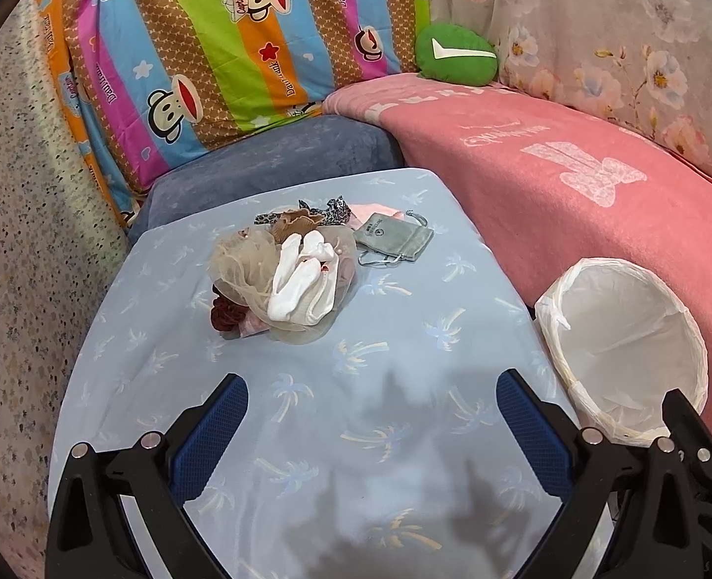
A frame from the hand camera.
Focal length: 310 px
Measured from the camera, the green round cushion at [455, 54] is 903 millimetres away.
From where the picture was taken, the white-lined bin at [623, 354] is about 333 millimetres away.
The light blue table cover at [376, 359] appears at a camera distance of 286 millimetres.
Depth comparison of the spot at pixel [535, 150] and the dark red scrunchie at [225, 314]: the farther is the spot at pixel [535, 150].
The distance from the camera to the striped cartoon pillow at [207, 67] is 670 millimetres.
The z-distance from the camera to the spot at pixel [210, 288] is 395 millimetres.
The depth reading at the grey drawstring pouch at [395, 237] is 398 millimetres.
